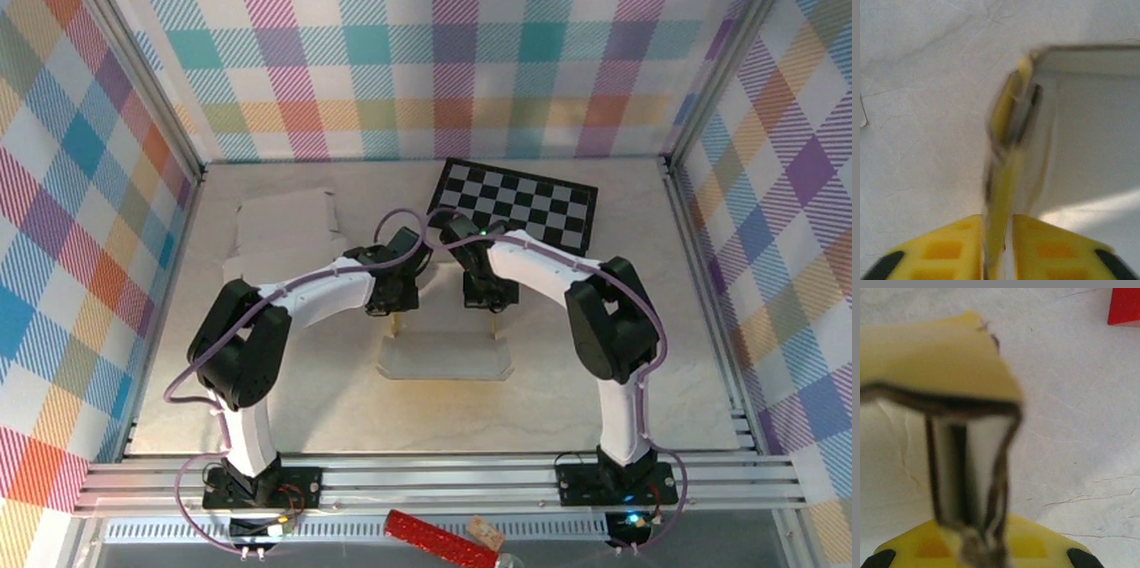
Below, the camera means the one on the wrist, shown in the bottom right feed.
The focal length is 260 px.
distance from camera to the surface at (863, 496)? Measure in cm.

It's roughly 11.3 cm from the lens.

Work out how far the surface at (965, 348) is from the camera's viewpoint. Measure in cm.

Approximately 10.5 cm.

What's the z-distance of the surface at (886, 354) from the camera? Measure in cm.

9.9 cm.

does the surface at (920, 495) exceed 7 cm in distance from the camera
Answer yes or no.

Yes.

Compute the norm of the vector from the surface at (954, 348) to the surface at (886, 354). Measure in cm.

~2.7 cm

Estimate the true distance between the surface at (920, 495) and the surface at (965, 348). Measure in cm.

The distance is about 6.9 cm.

